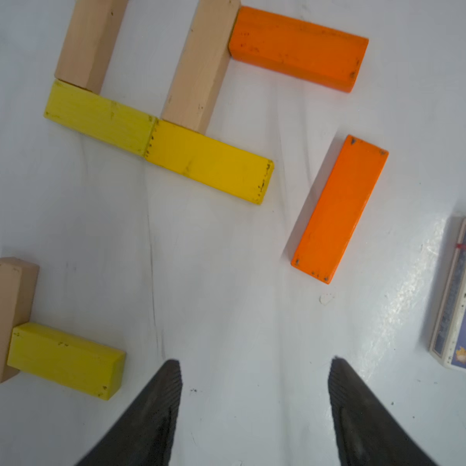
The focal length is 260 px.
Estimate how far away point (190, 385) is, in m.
0.199
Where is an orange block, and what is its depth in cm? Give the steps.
Pixel: (351, 181)
Edges: (319, 200), (359, 218)
Size in the image = √((359 − 319)² + (218 − 200)²) = 44 px
True size ≈ 2.8 cm
Depth = focal length × true size ÷ size in the image = 260 × 2.8 ÷ 44 = 16.5 cm
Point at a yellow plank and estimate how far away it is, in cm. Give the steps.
Pixel: (82, 364)
Edges: (10, 341), (121, 378)
Size in the image = √((121 − 10)² + (378 − 341)²) = 117 px
True size ≈ 9.1 cm
Depth = focal length × true size ÷ size in the image = 260 × 9.1 ÷ 117 = 20.2 cm
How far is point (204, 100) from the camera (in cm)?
18.2
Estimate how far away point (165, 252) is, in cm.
20.2
